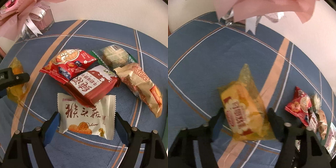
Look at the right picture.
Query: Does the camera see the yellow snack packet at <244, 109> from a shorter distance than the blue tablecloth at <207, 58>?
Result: yes
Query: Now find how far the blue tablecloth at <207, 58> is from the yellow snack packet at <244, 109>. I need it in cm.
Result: 13.4 cm
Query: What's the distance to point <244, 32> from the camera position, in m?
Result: 0.208 m
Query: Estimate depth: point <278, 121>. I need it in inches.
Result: 3.1 in
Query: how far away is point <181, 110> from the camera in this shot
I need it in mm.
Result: 90 mm
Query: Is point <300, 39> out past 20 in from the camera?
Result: no
